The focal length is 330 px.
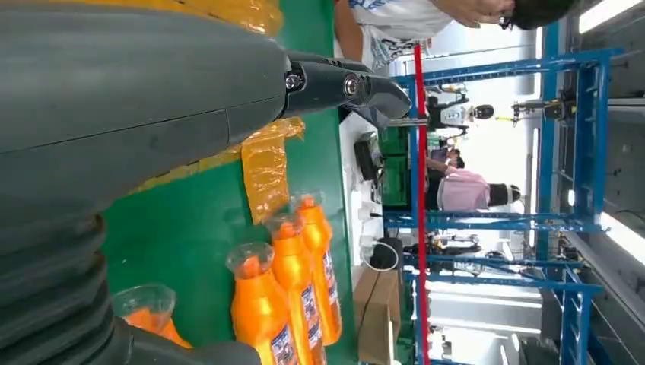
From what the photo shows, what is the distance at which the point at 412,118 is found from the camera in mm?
2366

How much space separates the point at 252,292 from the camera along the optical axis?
419 mm

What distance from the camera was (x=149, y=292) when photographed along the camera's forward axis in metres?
0.294
